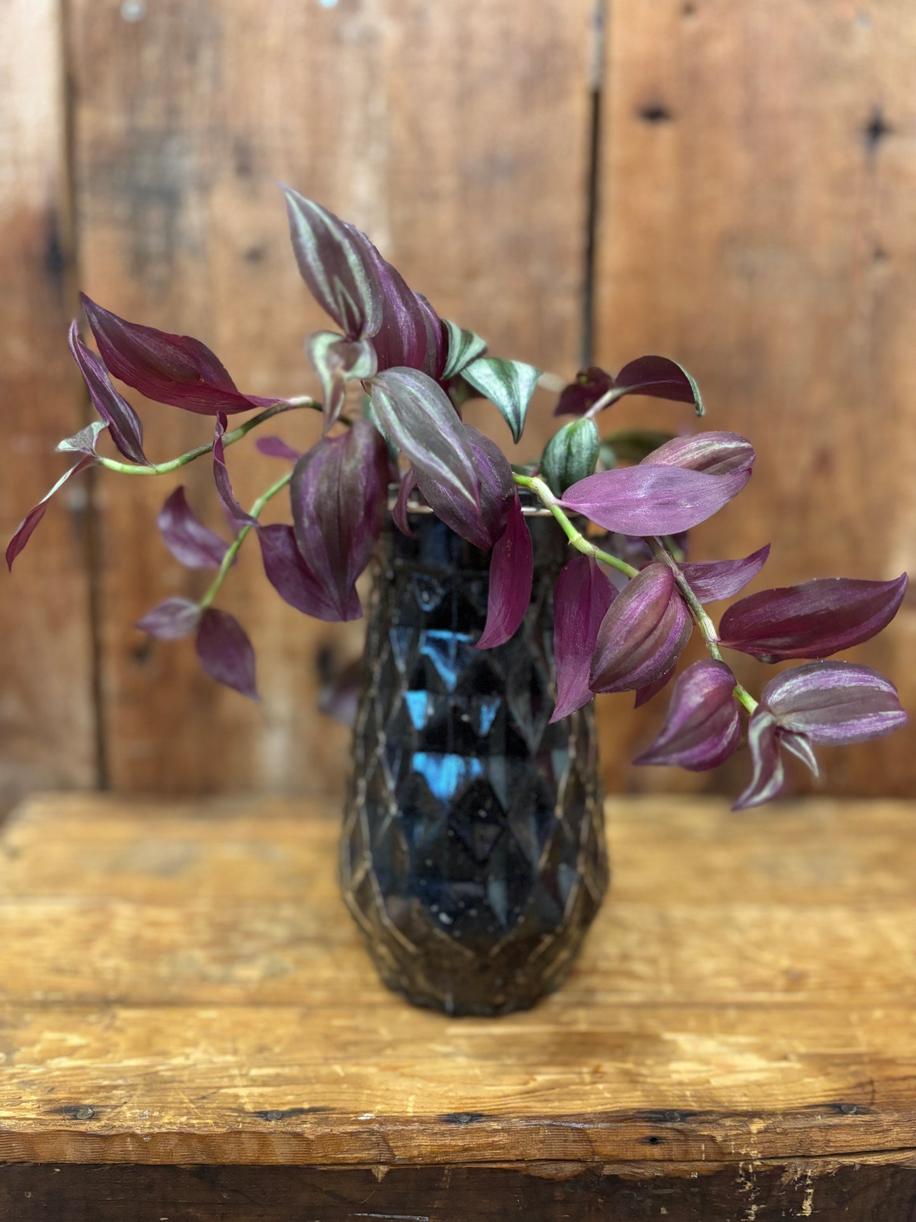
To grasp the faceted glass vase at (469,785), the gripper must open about 86 millimeters.
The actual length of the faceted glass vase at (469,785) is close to 169 millimeters.
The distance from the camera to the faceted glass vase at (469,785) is 449 millimeters.
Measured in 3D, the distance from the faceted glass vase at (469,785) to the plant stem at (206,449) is 144 millimeters.
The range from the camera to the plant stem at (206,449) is 398 millimeters.
